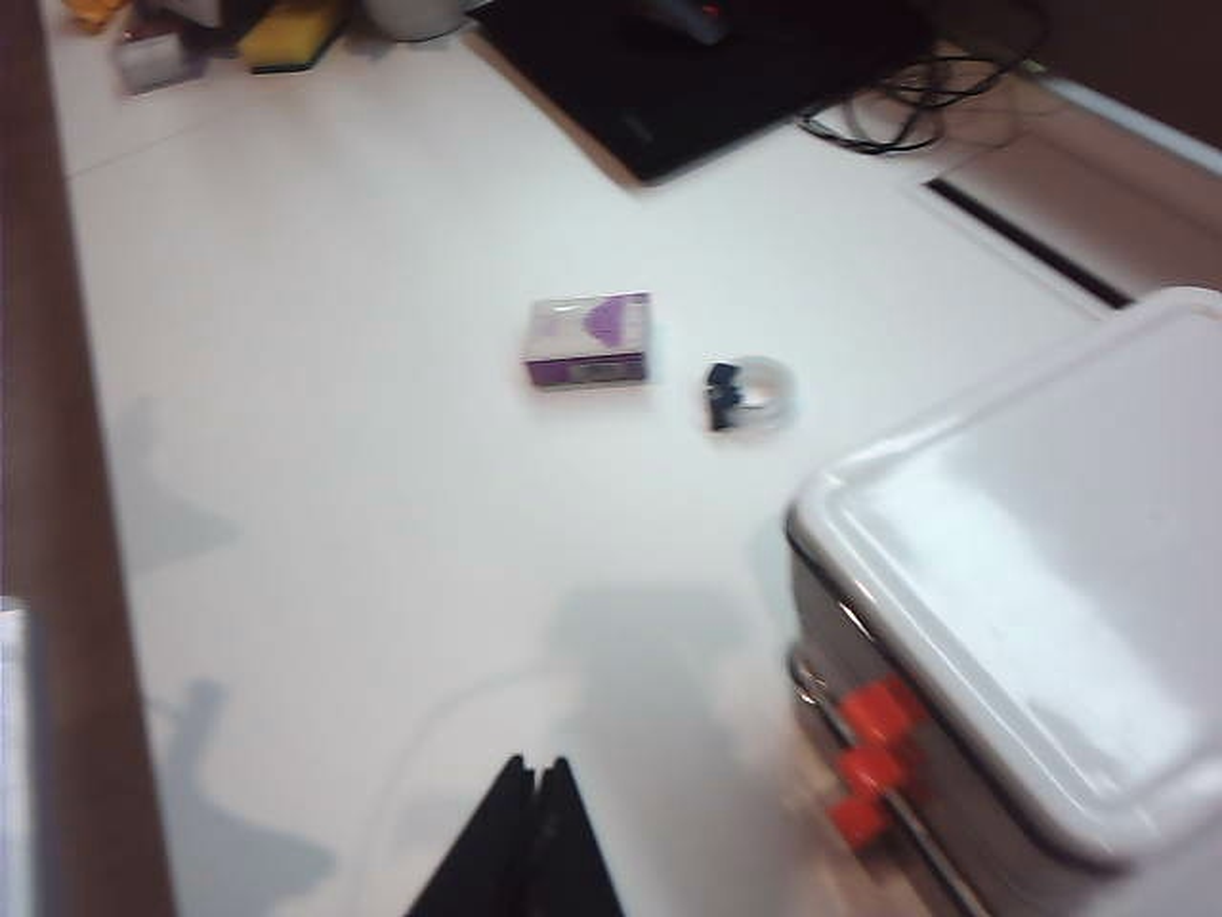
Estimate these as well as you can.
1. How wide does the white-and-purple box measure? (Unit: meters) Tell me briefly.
roughly 0.079 m
